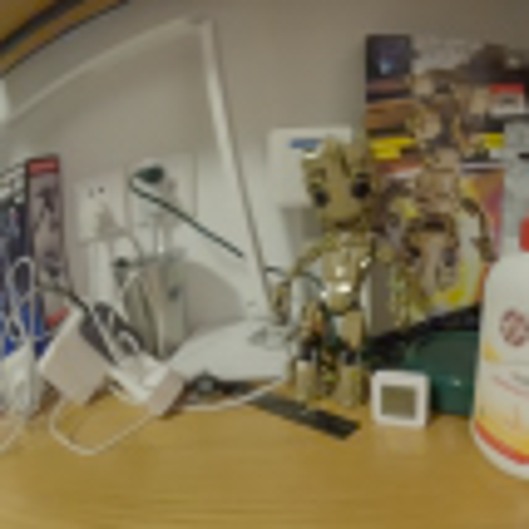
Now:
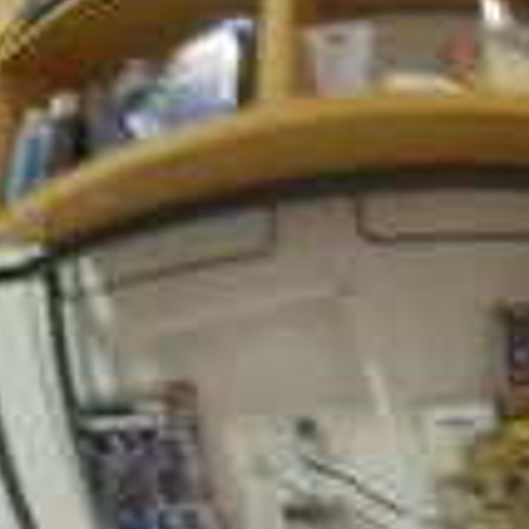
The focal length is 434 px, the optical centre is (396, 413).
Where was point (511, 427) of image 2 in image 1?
[372, 144]
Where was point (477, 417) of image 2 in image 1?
[331, 136]
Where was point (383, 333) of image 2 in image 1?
[242, 73]
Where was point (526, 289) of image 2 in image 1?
[407, 30]
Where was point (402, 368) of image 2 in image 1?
[260, 104]
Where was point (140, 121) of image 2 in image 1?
out of view
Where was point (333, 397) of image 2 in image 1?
[184, 142]
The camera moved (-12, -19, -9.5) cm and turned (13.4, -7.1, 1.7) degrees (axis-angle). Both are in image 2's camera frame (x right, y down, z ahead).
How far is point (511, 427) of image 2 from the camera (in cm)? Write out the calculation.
In image 1: (372, 144)
Lens distortion: too large to triangulate
Depth by eye ~ 51.1 cm
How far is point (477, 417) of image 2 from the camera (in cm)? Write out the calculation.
In image 1: (331, 136)
Lens distortion: too large to triangulate
Depth by eye ~ 52.9 cm
